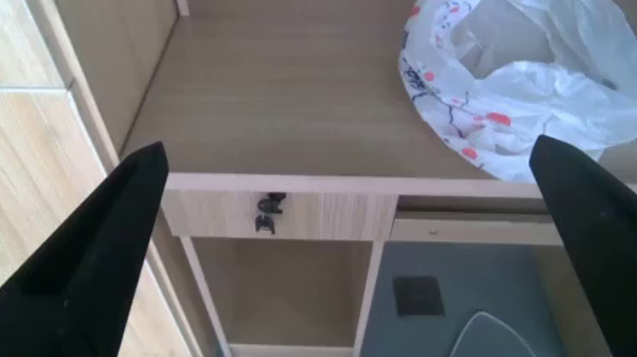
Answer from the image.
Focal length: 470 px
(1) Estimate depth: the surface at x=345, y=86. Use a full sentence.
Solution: Looking through the camera, the surface at x=345, y=86 is about 23.9 in away.
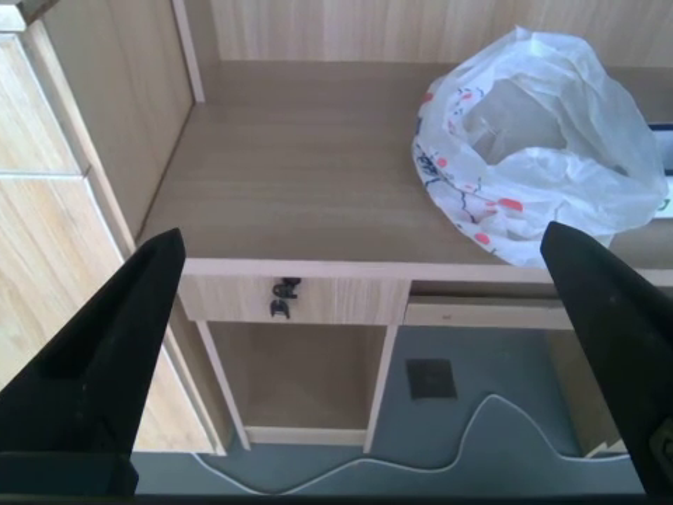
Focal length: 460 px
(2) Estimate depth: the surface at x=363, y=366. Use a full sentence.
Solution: Looking through the camera, the surface at x=363, y=366 is about 40.5 in away.
